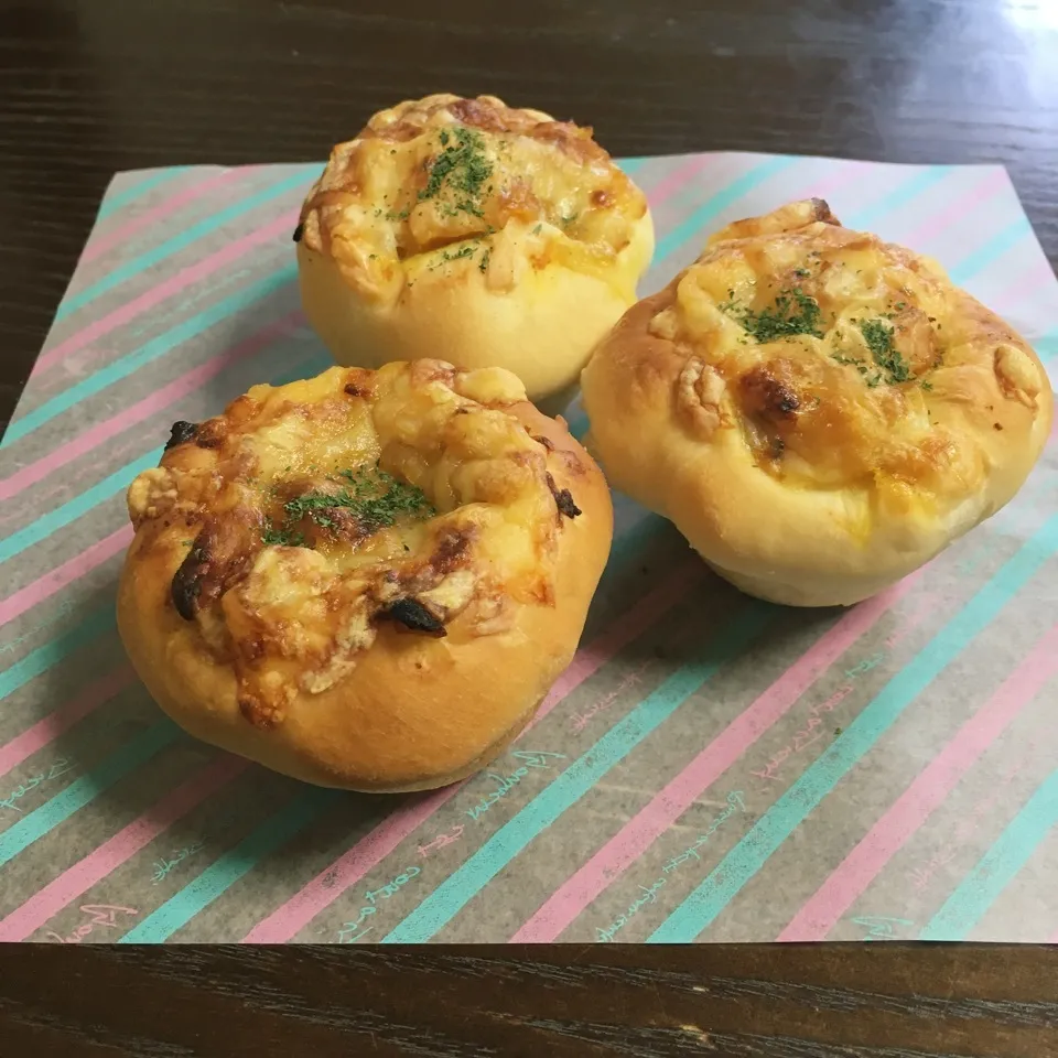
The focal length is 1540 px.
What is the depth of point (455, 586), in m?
0.23
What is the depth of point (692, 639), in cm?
28.5
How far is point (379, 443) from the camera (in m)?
0.26
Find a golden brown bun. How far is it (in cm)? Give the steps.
Pixel: (363, 572)
Edge pixels: (121, 635), (611, 509)
Size in pixels = √((611 − 121)² + (635 − 509)²) = 506 px
Real size ≈ 8.0 cm
Depth = focal length × real size ÷ size in pixels = 1540 × 8.0 ÷ 506 = 24.3 cm
